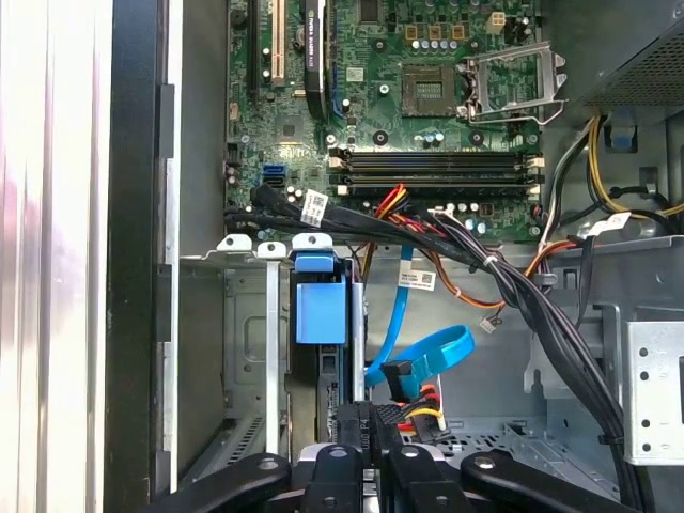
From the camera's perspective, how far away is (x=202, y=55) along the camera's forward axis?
260 mm

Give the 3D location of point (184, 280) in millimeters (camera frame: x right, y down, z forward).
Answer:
(-89, 11, 243)

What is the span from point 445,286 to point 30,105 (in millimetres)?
376

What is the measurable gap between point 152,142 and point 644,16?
0.260 metres

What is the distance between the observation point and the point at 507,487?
0.329ft

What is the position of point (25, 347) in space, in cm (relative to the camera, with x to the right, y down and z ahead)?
(-25.7, 7.1, 34.3)

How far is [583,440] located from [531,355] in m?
0.067

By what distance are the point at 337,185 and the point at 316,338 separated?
16.8 centimetres

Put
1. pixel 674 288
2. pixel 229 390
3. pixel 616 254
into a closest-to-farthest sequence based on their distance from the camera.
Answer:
pixel 674 288 < pixel 616 254 < pixel 229 390

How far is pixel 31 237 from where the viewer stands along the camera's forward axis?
34.7 centimetres

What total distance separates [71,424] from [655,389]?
15.58 inches

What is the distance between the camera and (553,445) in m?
0.303

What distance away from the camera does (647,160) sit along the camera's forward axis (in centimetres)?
33.8

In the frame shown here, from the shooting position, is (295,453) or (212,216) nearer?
(295,453)

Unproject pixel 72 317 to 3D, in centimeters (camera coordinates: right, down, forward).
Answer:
(-21.9, 4.6, 34.4)

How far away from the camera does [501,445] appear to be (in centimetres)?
30.2

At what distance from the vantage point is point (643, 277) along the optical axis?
0.216m

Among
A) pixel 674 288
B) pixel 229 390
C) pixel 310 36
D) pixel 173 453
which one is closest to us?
pixel 173 453

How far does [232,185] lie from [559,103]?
0.249 m

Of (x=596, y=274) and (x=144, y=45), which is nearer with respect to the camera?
(x=144, y=45)

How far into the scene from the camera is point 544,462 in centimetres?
26.2

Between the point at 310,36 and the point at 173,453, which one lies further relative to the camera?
the point at 310,36

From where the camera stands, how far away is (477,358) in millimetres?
338
